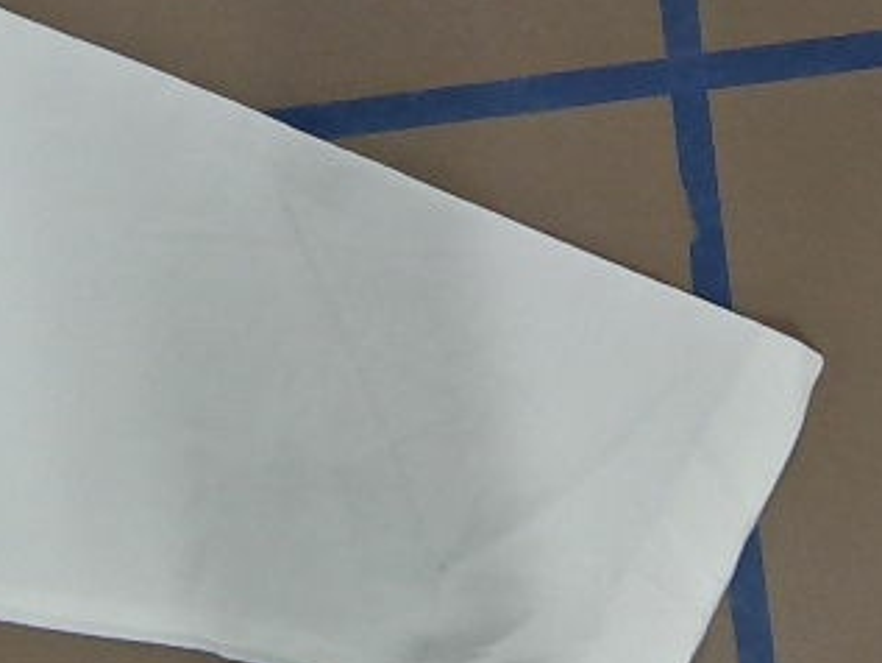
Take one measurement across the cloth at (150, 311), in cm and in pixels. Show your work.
Real span ≈ 15.6 cm
Endpoints: (29, 623), (231, 104)
Apparent span = √((231 - 29)² + (623 - 104)²) = 557 px
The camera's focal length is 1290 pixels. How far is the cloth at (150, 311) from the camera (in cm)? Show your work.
Distance = focal length × real span / apparent span = 1290 × 15.6 / 557 = 36.1 cm
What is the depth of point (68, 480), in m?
0.361
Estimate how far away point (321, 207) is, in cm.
35.5
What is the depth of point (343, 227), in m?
0.355
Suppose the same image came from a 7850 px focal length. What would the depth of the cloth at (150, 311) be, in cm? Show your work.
Distance = focal length × real span / apparent span = 7850 × 15.6 / 557 = 219.9 cm
